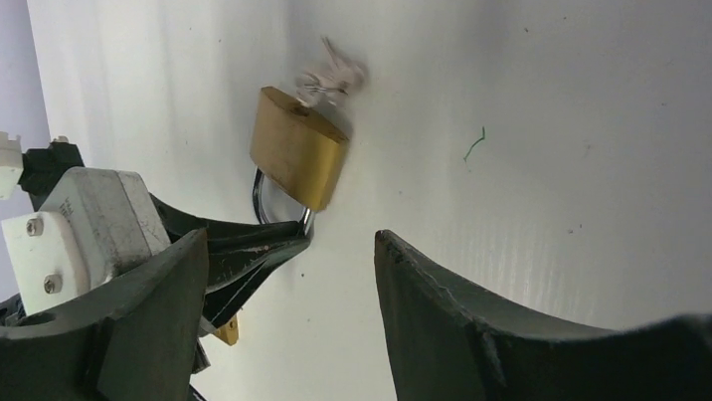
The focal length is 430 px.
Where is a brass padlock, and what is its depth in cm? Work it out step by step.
Position in the image: (297, 148)
Opposite edges: (273, 182), (315, 112)
Size in pixels = √((315 - 273)² + (182 - 112)²) = 82 px
Real size ≈ 5.0 cm
Distance = focal length · real size / size in pixels = 430 · 5.0 / 82 = 26.2 cm
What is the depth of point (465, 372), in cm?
6.9
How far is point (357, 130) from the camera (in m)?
0.233
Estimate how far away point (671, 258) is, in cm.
14.4
